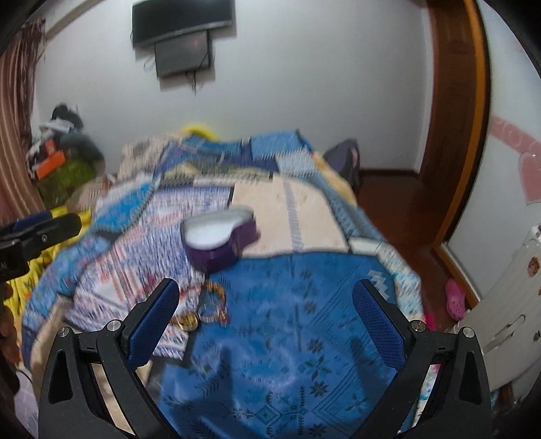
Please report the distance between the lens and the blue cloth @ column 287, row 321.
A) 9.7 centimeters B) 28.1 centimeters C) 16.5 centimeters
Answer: C)
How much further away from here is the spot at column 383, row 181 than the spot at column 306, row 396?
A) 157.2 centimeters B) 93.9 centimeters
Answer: A)
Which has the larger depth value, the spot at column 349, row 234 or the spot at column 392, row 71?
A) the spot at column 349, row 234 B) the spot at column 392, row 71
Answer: B)
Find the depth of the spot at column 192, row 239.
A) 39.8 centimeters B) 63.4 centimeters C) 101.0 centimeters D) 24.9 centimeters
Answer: D)
